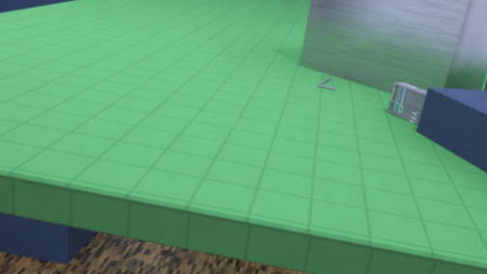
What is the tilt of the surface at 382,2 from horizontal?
Around 90 degrees
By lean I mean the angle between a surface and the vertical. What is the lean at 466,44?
Around 0 degrees
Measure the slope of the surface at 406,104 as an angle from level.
Around 90 degrees
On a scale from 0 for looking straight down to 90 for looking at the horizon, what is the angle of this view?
Around 70 degrees
